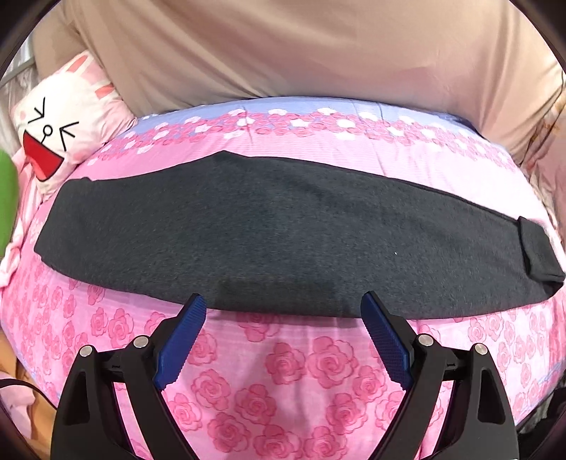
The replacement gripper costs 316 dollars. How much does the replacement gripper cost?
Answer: 316 dollars
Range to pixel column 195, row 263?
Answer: About 185 millimeters.
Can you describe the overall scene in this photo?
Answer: A dark grey piece of cloth is spread out across a pink, flower-patterned cover, with beige fabric behind it. A pillow with a cartoon face and part of something green are at the left. Two dark gripper fingers reach in from the bottom of the view.
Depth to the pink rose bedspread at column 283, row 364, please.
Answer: About 144 millimeters.
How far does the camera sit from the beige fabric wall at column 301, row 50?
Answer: About 315 millimeters.
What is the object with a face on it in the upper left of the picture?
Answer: It is a pale pillow with a cartoon face that has a red mouth.
